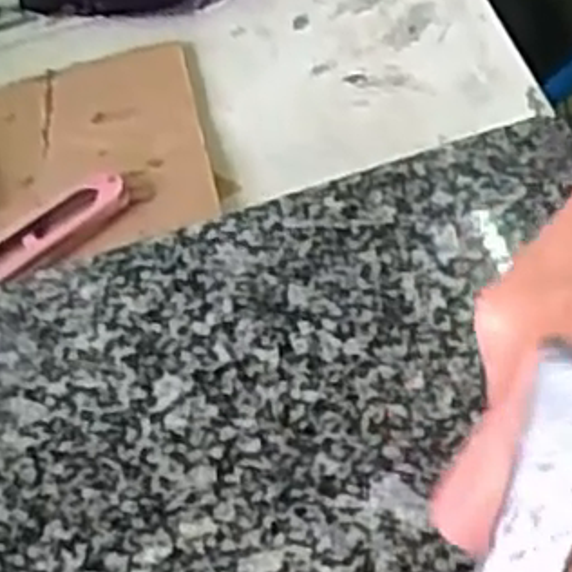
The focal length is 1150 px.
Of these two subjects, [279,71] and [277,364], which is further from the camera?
[279,71]

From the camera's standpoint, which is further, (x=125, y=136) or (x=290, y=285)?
(x=125, y=136)

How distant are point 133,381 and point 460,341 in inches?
4.18

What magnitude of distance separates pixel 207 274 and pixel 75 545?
0.330ft

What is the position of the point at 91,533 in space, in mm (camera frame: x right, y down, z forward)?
(-58, 73, 347)

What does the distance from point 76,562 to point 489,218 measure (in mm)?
173

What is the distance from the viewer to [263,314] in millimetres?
381

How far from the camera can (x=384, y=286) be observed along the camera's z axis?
1.249ft

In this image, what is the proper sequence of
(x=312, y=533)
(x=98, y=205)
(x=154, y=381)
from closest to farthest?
(x=312, y=533)
(x=154, y=381)
(x=98, y=205)

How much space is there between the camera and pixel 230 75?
471 millimetres

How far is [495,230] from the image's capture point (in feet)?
1.266

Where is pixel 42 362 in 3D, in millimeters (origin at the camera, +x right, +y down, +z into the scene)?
(-80, 25, 383)

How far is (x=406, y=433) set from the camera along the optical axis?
0.350 metres

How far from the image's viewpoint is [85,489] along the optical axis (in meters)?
0.355

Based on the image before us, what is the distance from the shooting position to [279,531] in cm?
33.9

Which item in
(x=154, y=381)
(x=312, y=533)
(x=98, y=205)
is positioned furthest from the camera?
(x=98, y=205)

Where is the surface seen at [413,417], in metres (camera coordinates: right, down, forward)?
(0.039, 0.040, 0.353)

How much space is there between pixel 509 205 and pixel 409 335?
0.199ft

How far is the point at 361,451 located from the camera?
34.9cm

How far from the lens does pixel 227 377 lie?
37.0 centimetres

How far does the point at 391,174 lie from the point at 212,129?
8.5cm

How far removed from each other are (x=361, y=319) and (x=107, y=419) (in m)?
0.087
